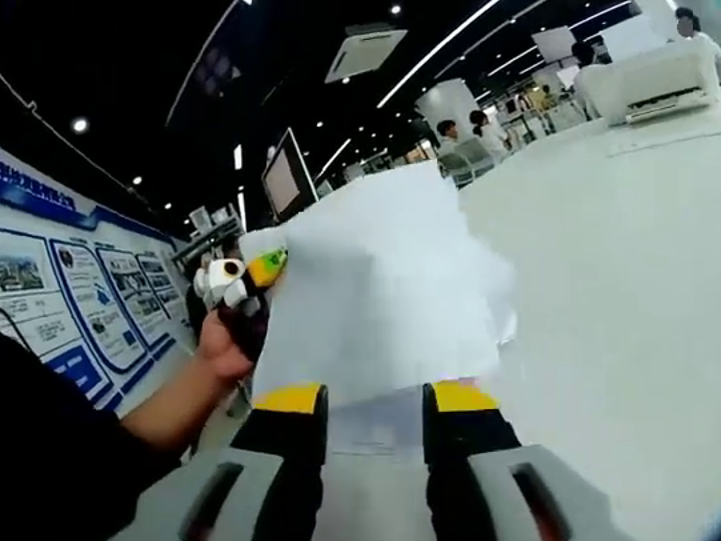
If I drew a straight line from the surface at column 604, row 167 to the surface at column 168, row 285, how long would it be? 438.4 cm.
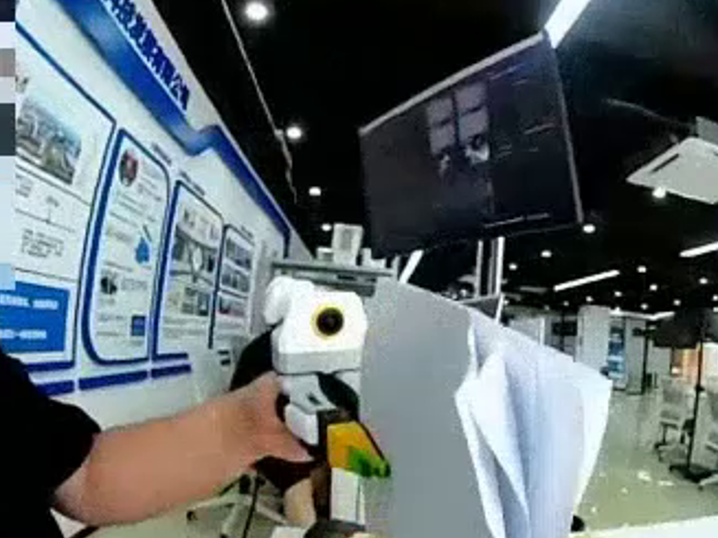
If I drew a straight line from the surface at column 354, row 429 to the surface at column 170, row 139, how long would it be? 265.4 cm.
